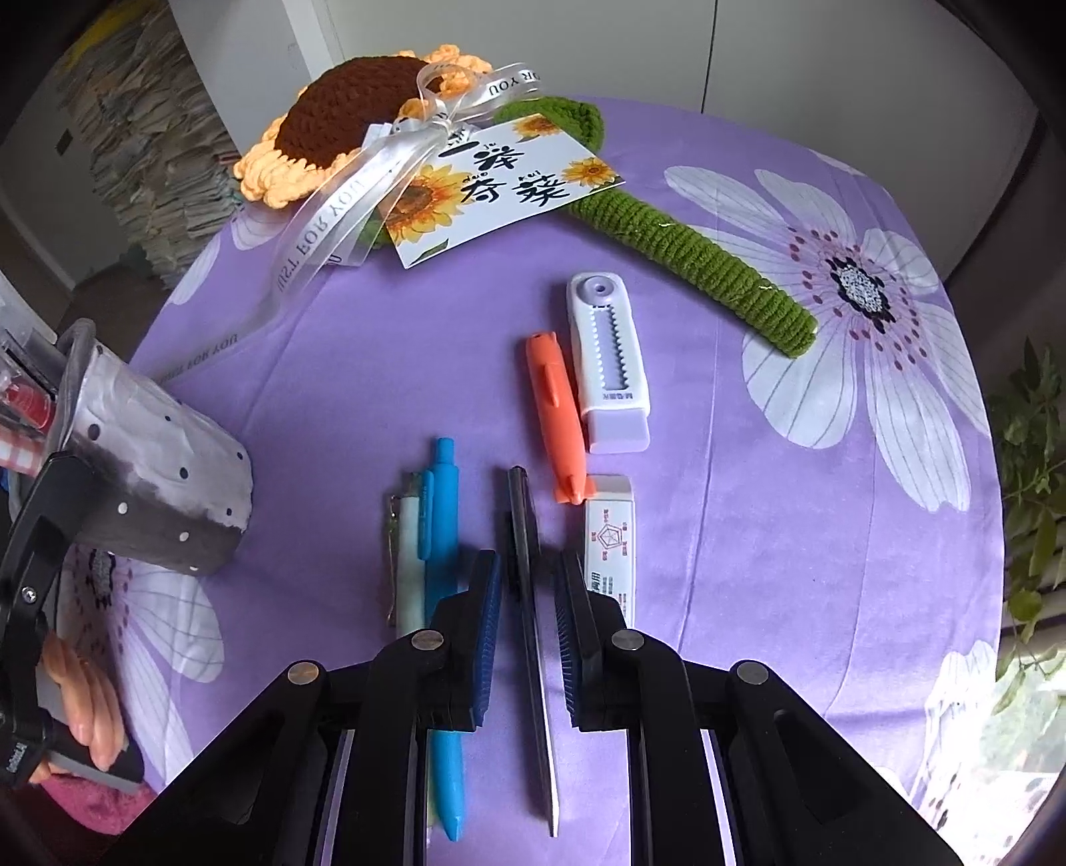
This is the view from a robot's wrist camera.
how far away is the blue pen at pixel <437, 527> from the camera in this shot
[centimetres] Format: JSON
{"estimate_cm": 12.5}
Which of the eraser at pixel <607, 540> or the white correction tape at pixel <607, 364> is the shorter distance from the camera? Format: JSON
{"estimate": "eraser"}
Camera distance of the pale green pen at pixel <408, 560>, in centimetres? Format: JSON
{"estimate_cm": 12.2}
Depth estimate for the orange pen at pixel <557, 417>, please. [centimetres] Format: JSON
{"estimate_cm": 13.2}
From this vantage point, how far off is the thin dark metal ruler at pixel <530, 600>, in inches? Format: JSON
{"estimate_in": 4.8}
